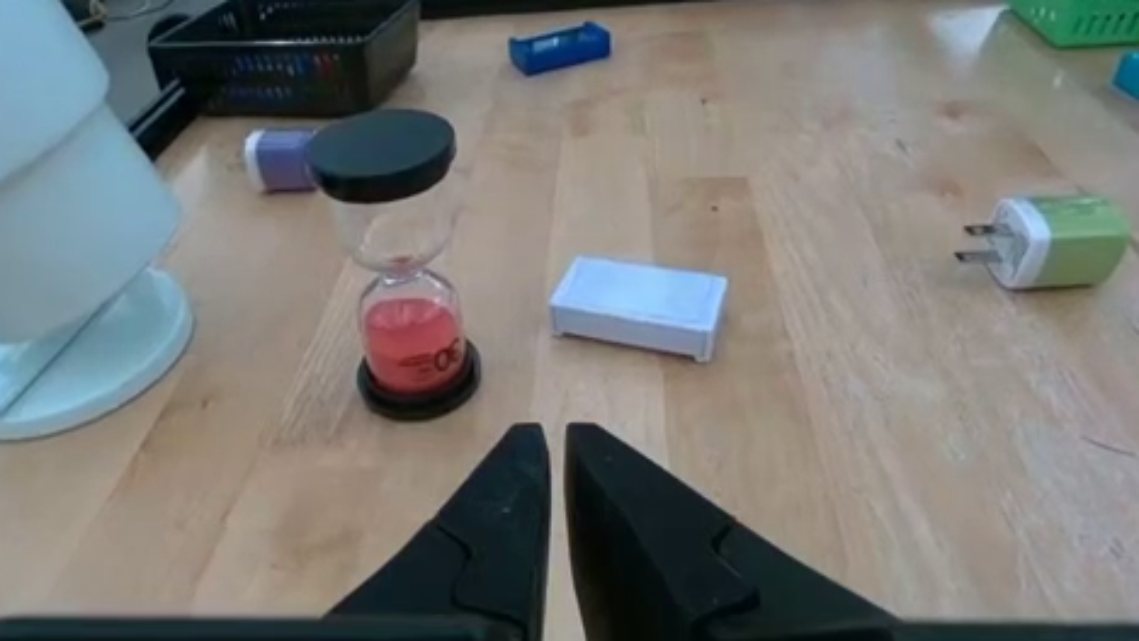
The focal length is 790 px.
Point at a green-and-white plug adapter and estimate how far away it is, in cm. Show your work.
Location: (1060, 239)
Endpoints: (1043, 197), (1043, 287)
Apparent span = 287 − 197 = 90 px
Actual span ≈ 3.3 cm
Distance from the camera = focal length × actual span ÷ apparent span = 790 × 3.3 ÷ 90 = 29.0 cm
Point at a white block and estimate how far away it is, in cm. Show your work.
Location: (632, 304)
Endpoints: (557, 289), (719, 320)
Apparent span = √((719 − 557)² + (320 − 289)²) = 165 px
Actual span ≈ 6.1 cm
Distance from the camera = focal length × actual span ÷ apparent span = 790 × 6.1 ÷ 165 = 29.2 cm
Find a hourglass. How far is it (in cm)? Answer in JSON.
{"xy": [380, 156], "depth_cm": 22.8}
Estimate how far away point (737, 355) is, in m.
0.286
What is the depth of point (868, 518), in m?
0.226
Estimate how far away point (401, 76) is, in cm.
53.5
